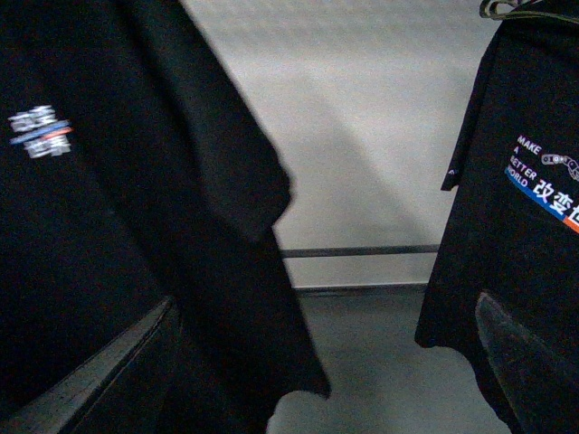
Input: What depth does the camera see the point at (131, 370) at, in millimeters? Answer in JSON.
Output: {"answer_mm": 78}
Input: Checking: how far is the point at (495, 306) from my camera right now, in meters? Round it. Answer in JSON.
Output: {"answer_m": 0.09}
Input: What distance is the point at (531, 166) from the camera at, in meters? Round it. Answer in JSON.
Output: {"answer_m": 0.58}
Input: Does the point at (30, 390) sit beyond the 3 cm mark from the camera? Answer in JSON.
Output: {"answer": true}
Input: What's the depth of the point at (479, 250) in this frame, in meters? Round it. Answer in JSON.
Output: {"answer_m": 0.73}
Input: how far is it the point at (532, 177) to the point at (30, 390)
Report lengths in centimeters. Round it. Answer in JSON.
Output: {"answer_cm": 69}
